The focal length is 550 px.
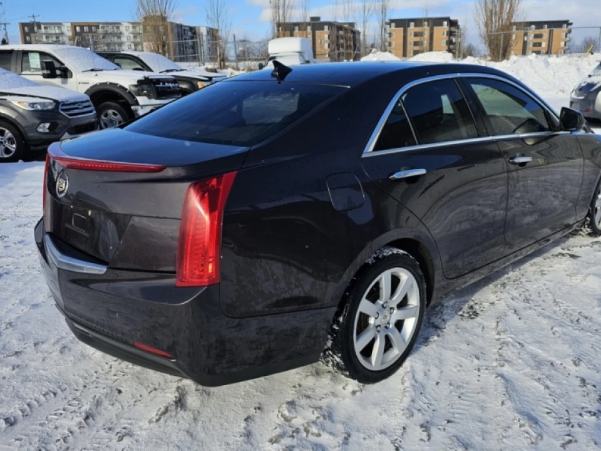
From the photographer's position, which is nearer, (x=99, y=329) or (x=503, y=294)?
(x=99, y=329)

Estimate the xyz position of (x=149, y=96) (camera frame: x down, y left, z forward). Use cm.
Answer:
(-265, 310, 1146)

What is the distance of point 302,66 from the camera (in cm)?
362

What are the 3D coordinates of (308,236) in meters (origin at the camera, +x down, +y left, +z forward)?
(0.05, -0.04, 2.39)

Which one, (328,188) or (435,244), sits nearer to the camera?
(328,188)

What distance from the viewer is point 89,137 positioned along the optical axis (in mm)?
3012

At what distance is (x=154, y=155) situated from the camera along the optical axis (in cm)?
243

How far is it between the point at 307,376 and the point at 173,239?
1.19 metres

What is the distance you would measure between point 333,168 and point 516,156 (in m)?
1.68

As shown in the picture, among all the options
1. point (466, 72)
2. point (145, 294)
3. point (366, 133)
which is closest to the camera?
point (145, 294)

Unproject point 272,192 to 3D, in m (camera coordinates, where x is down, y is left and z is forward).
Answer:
(-0.14, 0.12, 2.31)

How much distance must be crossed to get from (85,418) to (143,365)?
48 centimetres

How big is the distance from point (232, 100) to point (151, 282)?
1.38 metres

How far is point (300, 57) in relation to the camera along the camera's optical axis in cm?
1814

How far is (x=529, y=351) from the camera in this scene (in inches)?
122

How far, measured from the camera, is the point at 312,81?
3.15m

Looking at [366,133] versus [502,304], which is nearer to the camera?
[366,133]

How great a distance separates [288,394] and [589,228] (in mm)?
3486

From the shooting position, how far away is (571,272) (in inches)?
165

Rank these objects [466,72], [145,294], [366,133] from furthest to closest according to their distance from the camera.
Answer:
[466,72] > [366,133] > [145,294]

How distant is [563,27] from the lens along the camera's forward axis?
45.9 m

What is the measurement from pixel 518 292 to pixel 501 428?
1.60 meters

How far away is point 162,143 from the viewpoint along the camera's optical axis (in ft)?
8.74
